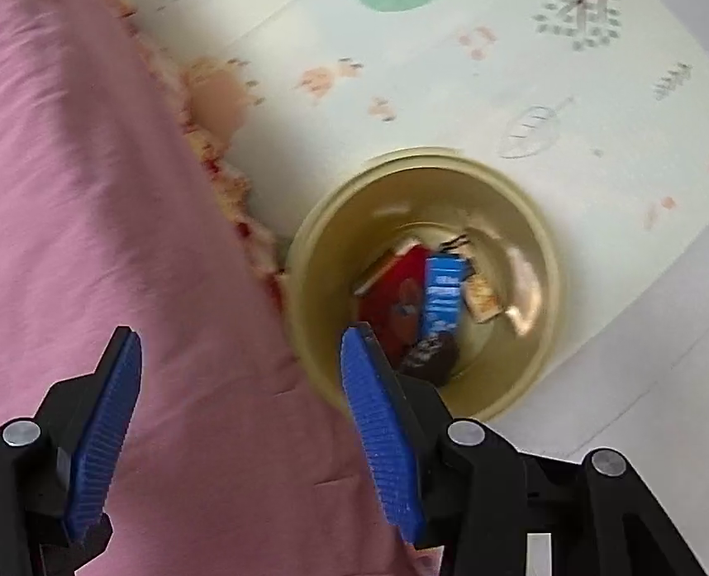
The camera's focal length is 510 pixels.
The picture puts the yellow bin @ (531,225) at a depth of 49 centimeters.
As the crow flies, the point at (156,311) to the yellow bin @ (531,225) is 37 centimeters.
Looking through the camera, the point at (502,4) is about 77 centimeters away.
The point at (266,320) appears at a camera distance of 43 centimeters.
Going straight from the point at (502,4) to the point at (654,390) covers 69 centimeters.
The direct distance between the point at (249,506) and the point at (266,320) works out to 19 centimeters.
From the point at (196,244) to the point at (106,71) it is 21 centimeters.
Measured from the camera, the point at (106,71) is 41 centimeters away.
